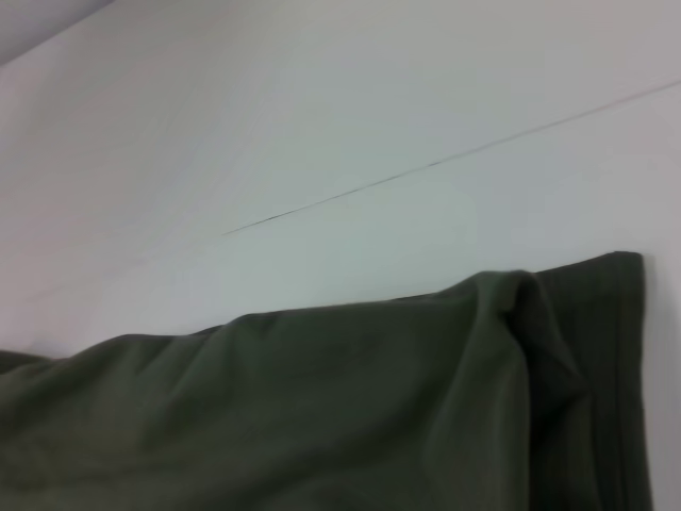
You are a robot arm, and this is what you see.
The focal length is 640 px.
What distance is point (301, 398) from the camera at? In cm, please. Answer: 27.8
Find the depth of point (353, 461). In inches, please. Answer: 9.8
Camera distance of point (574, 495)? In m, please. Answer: 0.205
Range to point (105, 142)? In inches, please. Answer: 25.2
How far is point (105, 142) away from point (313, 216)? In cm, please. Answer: 34.4
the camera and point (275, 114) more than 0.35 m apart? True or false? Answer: true
